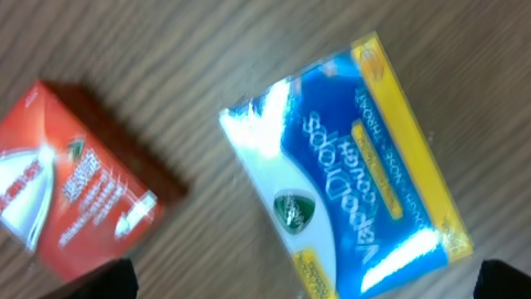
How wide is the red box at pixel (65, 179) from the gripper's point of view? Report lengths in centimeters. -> about 8.7 centimeters
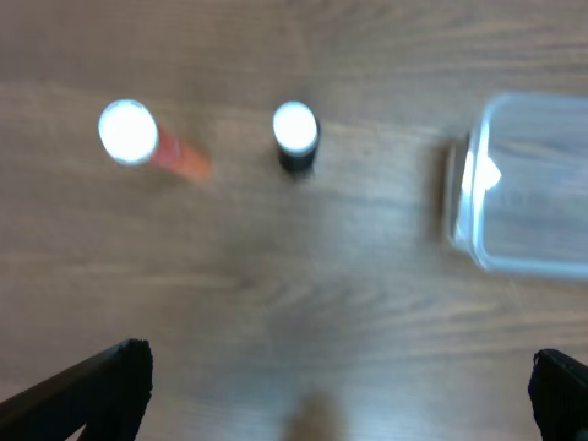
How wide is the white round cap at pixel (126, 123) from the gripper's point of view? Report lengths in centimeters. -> about 3.4 centimeters
